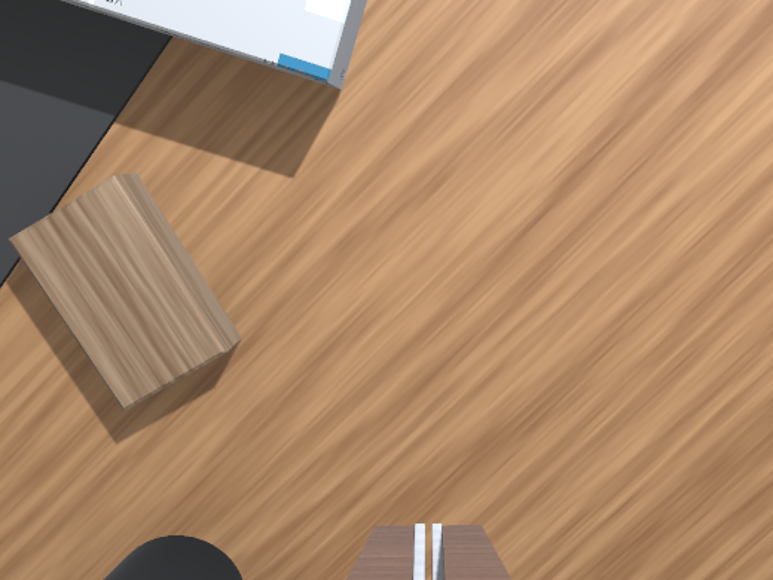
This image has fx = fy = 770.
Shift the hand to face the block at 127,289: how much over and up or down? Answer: Aligning the claw with the block at 127,289 in the gripper's frame takes 0.099 meters left and 0.010 meters up.
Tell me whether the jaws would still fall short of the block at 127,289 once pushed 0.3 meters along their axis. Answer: nope
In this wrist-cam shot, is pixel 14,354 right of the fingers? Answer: nope
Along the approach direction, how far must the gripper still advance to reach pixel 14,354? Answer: Ignoring sideways offset, pixel 14,354 is ahead of the fingertips along the approach axis by 0.166 meters.
